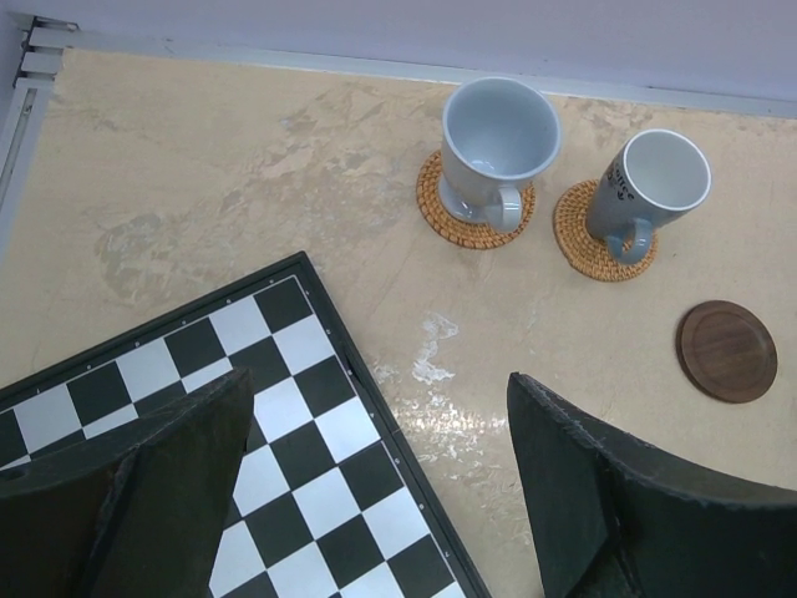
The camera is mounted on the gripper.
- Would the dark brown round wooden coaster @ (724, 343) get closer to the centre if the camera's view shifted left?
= no
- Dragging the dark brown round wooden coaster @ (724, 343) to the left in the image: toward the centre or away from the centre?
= toward the centre
